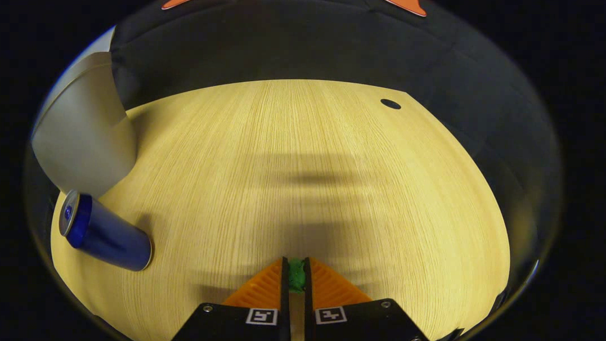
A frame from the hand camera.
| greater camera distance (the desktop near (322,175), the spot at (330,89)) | spot at (330,89) |
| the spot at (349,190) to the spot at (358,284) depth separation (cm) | 8.4 |
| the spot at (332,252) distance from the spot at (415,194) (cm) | 15.7 |
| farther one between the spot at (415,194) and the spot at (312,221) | spot at (415,194) |
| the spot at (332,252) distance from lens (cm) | 16.5 |
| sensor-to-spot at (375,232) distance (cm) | 18.3 |
